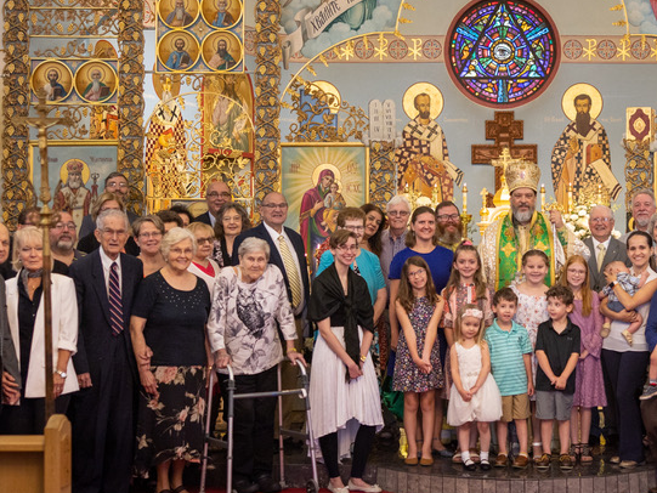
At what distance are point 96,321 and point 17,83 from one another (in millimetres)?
5628

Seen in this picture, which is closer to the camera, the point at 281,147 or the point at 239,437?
the point at 239,437

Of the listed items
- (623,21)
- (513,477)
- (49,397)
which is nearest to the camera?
(49,397)

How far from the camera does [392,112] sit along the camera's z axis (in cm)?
1252

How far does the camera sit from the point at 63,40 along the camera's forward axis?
500 inches

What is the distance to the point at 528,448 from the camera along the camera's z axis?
8102mm

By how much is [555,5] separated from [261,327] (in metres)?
6.07

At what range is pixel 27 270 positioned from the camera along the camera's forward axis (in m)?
7.36

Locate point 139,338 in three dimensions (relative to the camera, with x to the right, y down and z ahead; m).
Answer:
(-1.15, 0.56, 7.75)

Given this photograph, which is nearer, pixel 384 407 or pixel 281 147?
pixel 384 407

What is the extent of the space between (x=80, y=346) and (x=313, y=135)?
529 centimetres

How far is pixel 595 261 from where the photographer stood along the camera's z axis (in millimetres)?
8885

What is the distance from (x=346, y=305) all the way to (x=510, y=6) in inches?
223

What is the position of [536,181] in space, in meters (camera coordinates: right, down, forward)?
(2.11, -0.66, 12.28)

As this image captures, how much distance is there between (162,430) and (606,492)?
2827mm

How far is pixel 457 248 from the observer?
863 cm

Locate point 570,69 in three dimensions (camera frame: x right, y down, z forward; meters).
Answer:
(2.48, -1.82, 12.37)

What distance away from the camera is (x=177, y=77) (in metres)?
12.6

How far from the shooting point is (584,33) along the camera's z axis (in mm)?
12321

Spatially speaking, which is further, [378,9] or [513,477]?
[378,9]

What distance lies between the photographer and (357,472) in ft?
26.5

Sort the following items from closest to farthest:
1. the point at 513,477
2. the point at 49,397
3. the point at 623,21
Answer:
the point at 49,397
the point at 513,477
the point at 623,21

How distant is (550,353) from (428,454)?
3.52 feet
